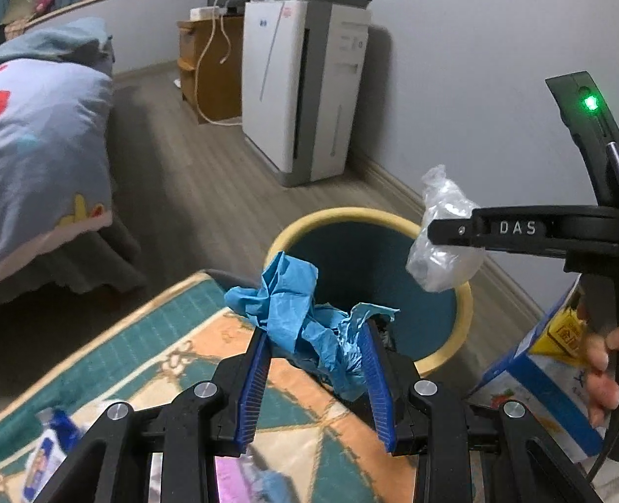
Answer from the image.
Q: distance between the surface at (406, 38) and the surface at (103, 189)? Roughly 787 millimetres.
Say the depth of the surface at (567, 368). Roughly 282 millimetres.
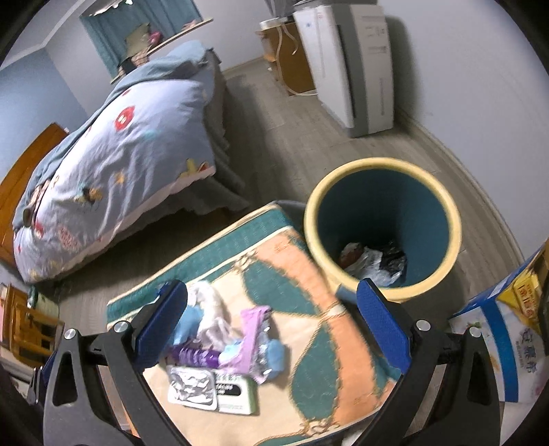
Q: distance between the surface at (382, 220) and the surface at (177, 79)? Roughly 719 millimetres.
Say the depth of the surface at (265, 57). Roughly 1185 millimetres.
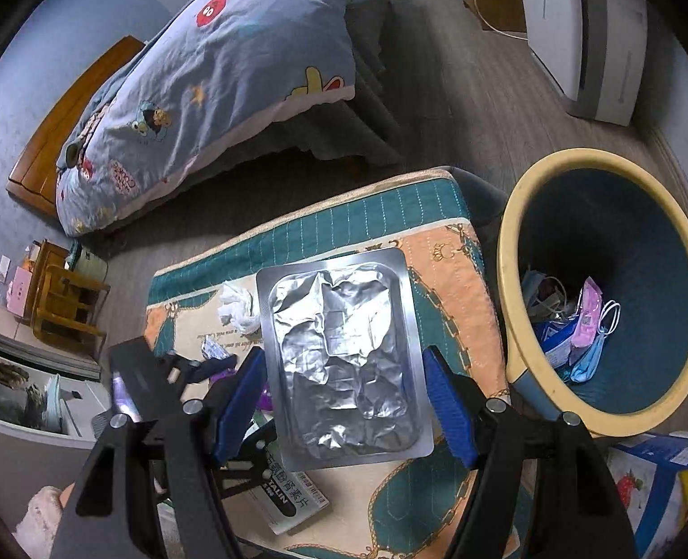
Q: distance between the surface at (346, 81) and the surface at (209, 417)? Roughly 370 millimetres.
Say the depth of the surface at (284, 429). Roughly 106 millimetres.
